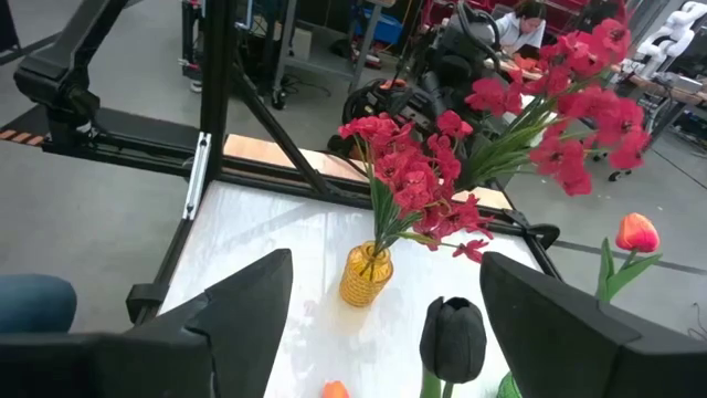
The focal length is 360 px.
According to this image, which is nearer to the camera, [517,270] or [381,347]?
[517,270]

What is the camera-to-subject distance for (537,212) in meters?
2.743

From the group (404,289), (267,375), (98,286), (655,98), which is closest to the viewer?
(267,375)

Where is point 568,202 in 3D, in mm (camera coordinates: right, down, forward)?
(1831, 18, 3037)

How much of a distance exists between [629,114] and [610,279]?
21.0 cm

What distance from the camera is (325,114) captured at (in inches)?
116.48

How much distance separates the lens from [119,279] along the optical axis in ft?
4.491

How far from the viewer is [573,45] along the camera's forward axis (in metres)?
0.309

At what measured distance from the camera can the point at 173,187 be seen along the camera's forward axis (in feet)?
6.021

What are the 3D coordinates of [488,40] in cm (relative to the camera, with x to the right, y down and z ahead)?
(16.4, -19.7, 43.5)

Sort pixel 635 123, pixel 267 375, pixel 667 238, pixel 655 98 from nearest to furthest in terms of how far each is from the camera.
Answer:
pixel 267 375 → pixel 635 123 → pixel 667 238 → pixel 655 98

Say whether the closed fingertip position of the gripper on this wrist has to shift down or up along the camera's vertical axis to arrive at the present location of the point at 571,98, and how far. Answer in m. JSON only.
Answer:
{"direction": "up", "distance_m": 0.107}

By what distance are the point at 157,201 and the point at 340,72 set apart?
65.70 inches

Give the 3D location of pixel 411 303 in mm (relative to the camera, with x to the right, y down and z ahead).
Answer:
(95, 174, 602)

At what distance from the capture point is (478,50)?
0.430 metres

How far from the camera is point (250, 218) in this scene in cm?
64.3

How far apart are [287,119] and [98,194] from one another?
4.524ft

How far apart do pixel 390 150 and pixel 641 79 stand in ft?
12.454

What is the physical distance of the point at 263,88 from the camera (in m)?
2.752

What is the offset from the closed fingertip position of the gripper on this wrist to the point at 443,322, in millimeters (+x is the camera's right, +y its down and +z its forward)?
(34, 43, 72)

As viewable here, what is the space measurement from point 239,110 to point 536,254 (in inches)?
91.45

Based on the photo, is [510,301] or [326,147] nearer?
[510,301]

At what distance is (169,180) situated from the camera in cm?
186.0

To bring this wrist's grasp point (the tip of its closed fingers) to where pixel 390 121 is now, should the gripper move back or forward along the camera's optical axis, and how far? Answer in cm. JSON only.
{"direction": "forward", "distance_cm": 27.1}

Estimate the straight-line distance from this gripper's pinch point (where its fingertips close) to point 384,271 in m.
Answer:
0.438

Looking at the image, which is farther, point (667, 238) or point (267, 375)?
point (667, 238)

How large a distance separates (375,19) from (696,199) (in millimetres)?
4266
